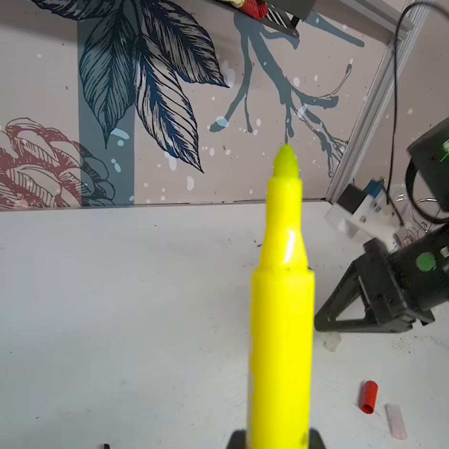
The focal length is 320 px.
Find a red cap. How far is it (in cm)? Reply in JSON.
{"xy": [368, 391], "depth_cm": 40.9}
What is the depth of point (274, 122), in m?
0.71
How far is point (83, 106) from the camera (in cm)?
49.1
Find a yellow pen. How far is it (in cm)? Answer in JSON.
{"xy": [282, 278], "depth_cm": 6.5}
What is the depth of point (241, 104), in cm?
64.6
